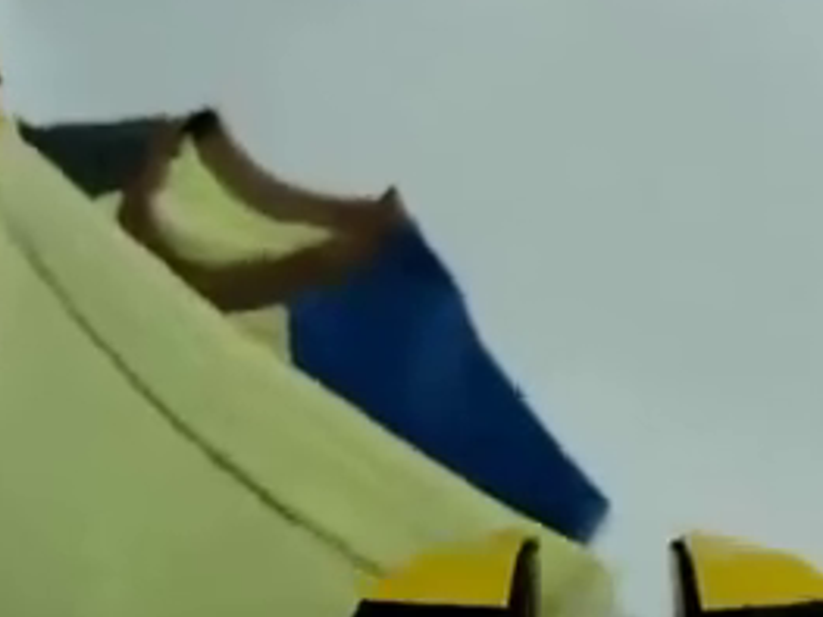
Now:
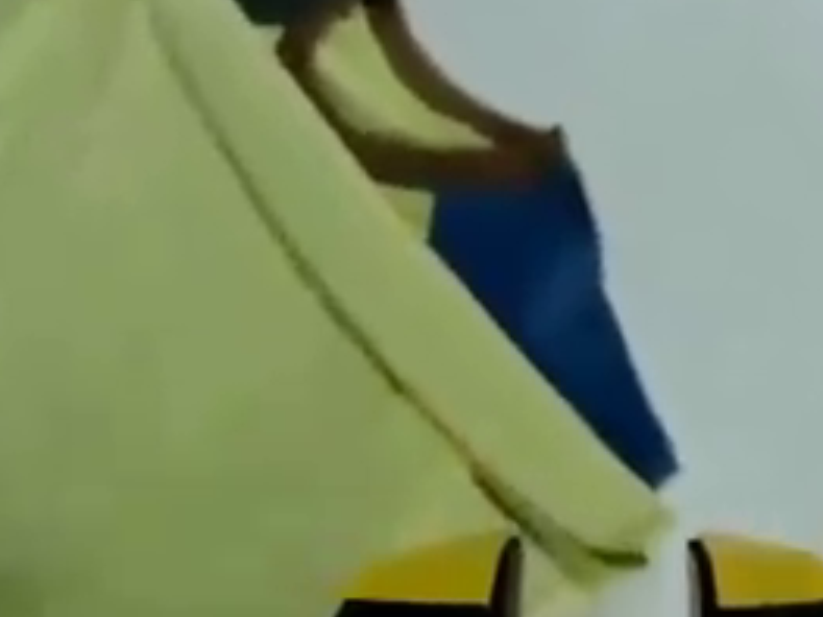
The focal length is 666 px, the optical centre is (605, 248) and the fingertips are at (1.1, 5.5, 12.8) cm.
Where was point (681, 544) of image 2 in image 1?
[643, 567]
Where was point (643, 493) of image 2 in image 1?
[566, 550]
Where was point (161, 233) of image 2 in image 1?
[54, 432]
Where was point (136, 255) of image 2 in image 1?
[40, 461]
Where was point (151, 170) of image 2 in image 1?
[36, 372]
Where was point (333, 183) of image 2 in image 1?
[190, 329]
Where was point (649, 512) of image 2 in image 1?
[579, 565]
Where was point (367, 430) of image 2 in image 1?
[272, 566]
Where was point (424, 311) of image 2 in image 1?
[296, 431]
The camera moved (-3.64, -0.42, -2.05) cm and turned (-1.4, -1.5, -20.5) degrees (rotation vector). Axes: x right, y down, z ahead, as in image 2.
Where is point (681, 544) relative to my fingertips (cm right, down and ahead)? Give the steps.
Same point in image 1: (643, 567)
Lens distortion: too large to triangulate
Depth ~ 15.8 cm
Right of the camera ~ 1.9 cm
Down from the camera ~ 7.6 cm
From the fingertips = (right, down, depth) - fingertips = (1.9, 7.6, 15.8) - (1.1, 5.5, 12.8) = (0.8, 2.1, 3.0) cm
Between the fingers? no
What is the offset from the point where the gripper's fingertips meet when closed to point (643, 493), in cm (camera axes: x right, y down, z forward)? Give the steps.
Same point in image 1: (566, 550)
Lens distortion: large, but it mostly cancels out here
Corrected for the turn = (566, 550) rotated by (1.4, 1.5, 20.5) degrees = (484, 501)
Parallax in x = 484 - 643 = -159 px
Pixels from centre = 484 - 605 = -121 px
Depth = (focal length * move right - pixels from centre * move ahead) / parallax = (666 * (-3.64) - (-121) * (-2.05)) / (-159) = (-2424.24 - 248.05) / (-159) = -2672.29 / (-159) = 16.8 cm
Right of the camera ~ 1.0 cm
Down from the camera ~ 6.5 cm
From the fingertips = (right, down, depth) - fingertips = (1.0, 6.5, 16.8) - (1.1, 5.5, 12.8) = (-0.1, 1.0, 4.0) cm
Between the fingers? no
